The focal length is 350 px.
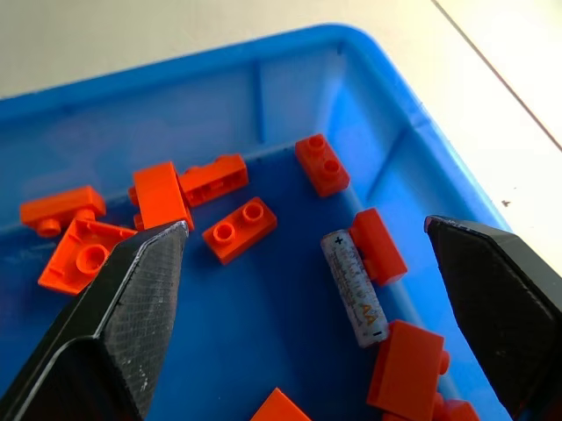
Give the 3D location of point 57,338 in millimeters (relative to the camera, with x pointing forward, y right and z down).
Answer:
(56, -35, 21)

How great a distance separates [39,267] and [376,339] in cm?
14.4

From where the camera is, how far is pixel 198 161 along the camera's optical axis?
0.170m

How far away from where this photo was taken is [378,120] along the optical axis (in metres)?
0.135

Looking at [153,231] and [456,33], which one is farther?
[456,33]

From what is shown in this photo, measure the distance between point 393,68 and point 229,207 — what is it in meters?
0.091

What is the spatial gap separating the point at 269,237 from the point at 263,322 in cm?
3.7

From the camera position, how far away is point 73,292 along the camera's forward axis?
0.429 ft

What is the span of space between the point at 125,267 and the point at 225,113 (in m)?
0.101

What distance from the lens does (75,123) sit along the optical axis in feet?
0.425

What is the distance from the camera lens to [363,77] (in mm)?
136

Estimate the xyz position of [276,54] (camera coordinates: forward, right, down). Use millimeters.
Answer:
(138, 0, -62)

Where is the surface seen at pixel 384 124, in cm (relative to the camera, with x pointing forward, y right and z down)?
(13.2, 4.1, -3.3)

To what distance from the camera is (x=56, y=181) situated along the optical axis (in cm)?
14.7

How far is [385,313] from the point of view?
0.139m

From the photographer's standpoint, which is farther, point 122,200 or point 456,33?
point 456,33

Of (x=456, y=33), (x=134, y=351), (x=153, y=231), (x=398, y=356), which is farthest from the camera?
(x=456, y=33)

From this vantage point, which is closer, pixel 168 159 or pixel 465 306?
pixel 465 306

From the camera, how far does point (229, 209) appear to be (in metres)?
0.163

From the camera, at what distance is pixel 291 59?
5.63 inches

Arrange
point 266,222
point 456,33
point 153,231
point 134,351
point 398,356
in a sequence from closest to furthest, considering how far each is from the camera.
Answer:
point 134,351 → point 153,231 → point 398,356 → point 266,222 → point 456,33

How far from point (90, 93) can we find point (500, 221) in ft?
0.471
